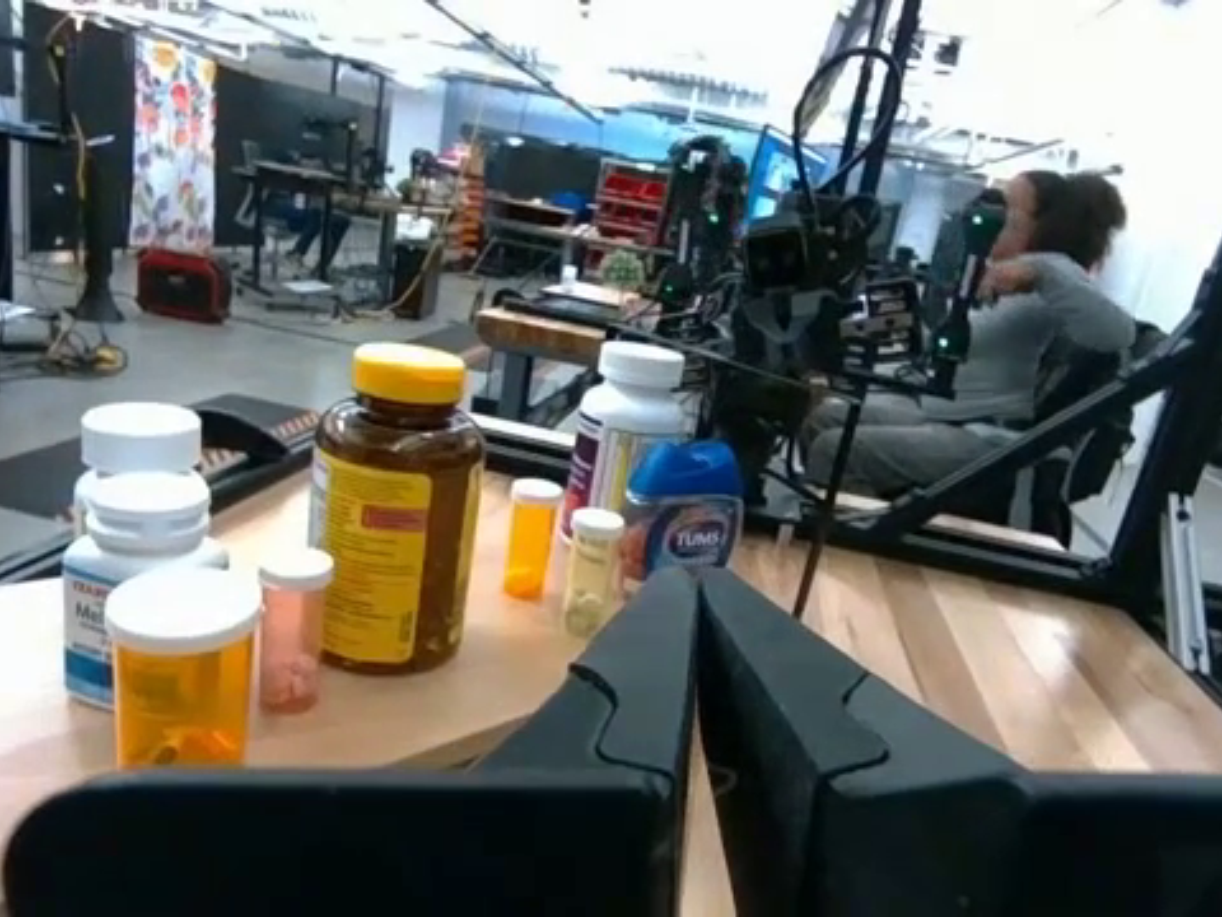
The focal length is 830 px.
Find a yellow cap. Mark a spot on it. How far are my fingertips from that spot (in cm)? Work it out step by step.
Where the fingertips would meet: at (708, 609), depth ≈ 11.0 cm
Yellow cap: at (408, 373), depth ≈ 34.3 cm
Ahead = object depth − fingertip depth = 34.3 − 11.0 = 23.3 cm
Right of the fingertips ≈ -10.3 cm
Down from the fingertips ≈ -5.8 cm
Straight-line distance = √(ahead² + right² + down²) = √(23.3² + (-10.3)² + (-5.8)²) = 26.1 cm
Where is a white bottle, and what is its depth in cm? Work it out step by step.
Pixel: (148, 505)
Edges: (64, 641), (201, 477)
Size in pixels = √((201 − 64)² + (641 − 477)²) = 214 px
True size ≈ 7.9 cm
Distance = focal length × true size / size in pixels = 830 × 7.9 / 214 = 30.6 cm
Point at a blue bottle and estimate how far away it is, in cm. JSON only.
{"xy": [686, 492], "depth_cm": 45.8}
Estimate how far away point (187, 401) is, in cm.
339.6
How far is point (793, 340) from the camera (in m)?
0.59
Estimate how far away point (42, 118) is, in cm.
372.2
